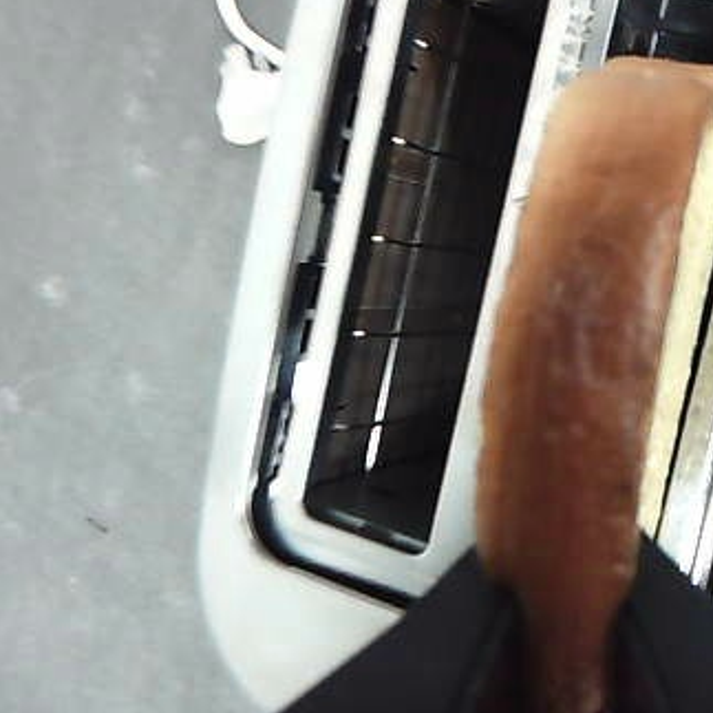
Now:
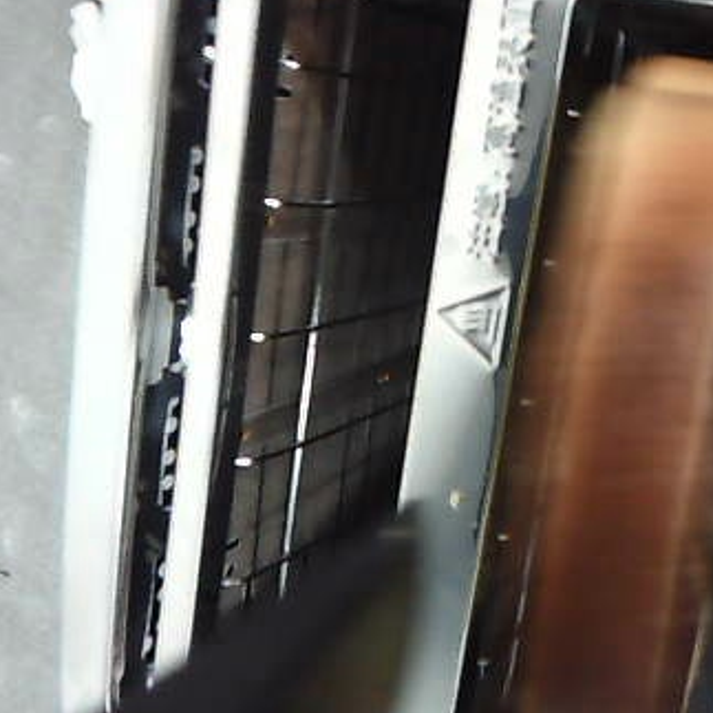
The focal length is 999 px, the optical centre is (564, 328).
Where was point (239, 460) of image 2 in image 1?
[356, 332]
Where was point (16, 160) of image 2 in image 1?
[160, 173]
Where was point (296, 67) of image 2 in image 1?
[425, 47]
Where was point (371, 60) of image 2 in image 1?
[474, 54]
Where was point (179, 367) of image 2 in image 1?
[320, 260]
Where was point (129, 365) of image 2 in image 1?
[286, 250]
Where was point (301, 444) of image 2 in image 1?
[397, 337]
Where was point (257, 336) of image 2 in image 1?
[377, 239]
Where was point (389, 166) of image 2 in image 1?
[479, 137]
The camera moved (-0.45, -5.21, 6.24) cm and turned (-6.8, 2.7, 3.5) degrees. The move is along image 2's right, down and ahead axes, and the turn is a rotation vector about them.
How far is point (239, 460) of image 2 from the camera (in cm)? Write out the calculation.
Same point in image 1: (356, 332)
Lens distortion: small
With the camera's turn undone = (356, 332) rotated by (6.8, -2.7, -3.5) degrees = (302, 227)
Disparity in y = 227 - 460 = -233 px
Pixels from centre = 227 - 328 = -101 px
Depth = (focal length · move down - pixels from centre · move ahead) / disparity = (999 · (-5.21) - (-101) · 6.24) / (-233) = (-5204.79 - (-630.24)) / (-233) = -4574.55 / (-233) = 19.6 cm
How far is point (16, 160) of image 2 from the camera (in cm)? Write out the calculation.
Same point in image 1: (160, 173)
Lens distortion: small
With the camera's turn undone = (160, 173) rotated by (6.8, -2.7, -3.5) degrees = (80, 72)
Disparity in y = 72 - 160 = -88 px
Pixels from centre = 72 - 328 = -256 px
Depth = (focal length · move down - pixels from centre · move ahead) / disparity = (999 · (-5.21) - (-256) · 6.24) / (-88) = (-5204.79 - (-1597.44)) / (-88) = -3607.35 / (-88) = 41.0 cm
